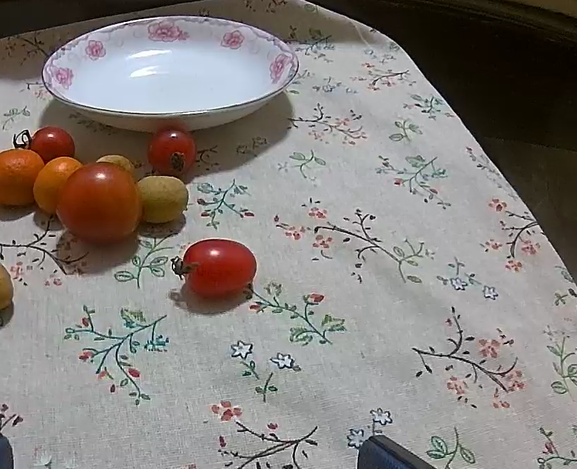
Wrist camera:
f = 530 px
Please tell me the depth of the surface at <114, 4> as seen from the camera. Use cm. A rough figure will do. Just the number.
45
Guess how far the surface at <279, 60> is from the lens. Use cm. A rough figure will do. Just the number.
39
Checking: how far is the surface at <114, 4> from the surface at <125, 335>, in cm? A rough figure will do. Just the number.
36
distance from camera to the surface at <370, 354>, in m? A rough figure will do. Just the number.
0.24
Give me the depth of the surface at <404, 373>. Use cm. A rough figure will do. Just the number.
23
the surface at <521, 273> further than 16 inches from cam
No
